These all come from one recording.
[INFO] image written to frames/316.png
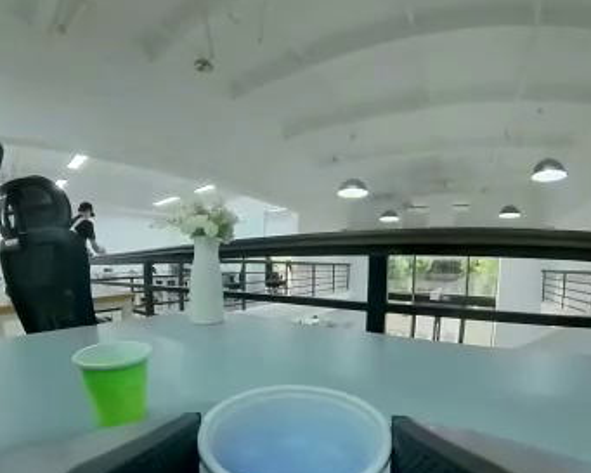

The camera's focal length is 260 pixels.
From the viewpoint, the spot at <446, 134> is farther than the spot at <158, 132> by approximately 1.2 m.
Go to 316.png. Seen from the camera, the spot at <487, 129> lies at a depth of 4.1 m.
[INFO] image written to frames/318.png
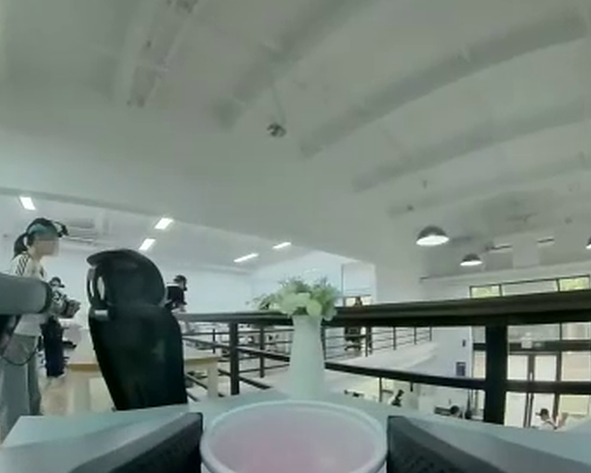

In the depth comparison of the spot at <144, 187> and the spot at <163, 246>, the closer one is the spot at <144, 187>.
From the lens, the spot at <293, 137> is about 4.0 m away.
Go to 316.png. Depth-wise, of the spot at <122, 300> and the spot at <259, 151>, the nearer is the spot at <122, 300>.
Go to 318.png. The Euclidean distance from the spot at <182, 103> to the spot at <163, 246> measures 3.9 m.
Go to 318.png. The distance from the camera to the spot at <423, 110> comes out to 3.4 m.
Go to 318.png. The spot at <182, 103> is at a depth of 3.1 m.
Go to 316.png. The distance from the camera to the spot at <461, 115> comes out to 3.9 m.
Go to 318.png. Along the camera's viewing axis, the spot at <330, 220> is 5.0 m out.
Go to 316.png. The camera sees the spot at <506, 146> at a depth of 4.3 m.
